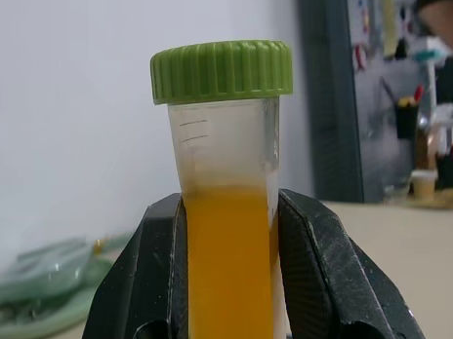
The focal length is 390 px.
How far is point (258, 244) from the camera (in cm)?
9.0
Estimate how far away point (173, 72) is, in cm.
8.1
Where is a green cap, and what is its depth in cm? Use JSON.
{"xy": [220, 71], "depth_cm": 7.7}
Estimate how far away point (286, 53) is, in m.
0.084
